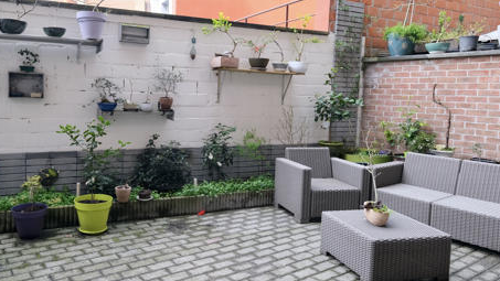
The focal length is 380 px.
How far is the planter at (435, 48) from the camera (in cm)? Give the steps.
Edges: (425, 48), (449, 46)
Real span ~ 31.3 cm
Span in the image = sqrt((449 - 425)**2 + (48 - 46)**2) = 24 px
Depth = focal length * real span / span in the image = 380 * 31.3 / 24 = 495.6 cm
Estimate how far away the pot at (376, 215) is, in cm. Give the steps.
Edges: (376, 201), (376, 226)
Real span ~ 20.6 cm
Span in the image = 226 - 201 = 25 px
Depth = focal length * real span / span in the image = 380 * 20.6 / 25 = 313.1 cm
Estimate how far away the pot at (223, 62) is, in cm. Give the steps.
Edges: (210, 62), (238, 62)
Real span ~ 34.1 cm
Span in the image = 238 - 210 = 28 px
Depth = focal length * real span / span in the image = 380 * 34.1 / 28 = 462.8 cm
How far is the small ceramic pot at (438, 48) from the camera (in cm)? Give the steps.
Edges: (425, 48), (449, 46)
Real span ~ 31.3 cm
Span in the image = sqrt((449 - 425)**2 + (48 - 46)**2) = 24 px
Depth = focal length * real span / span in the image = 380 * 31.3 / 24 = 495.6 cm
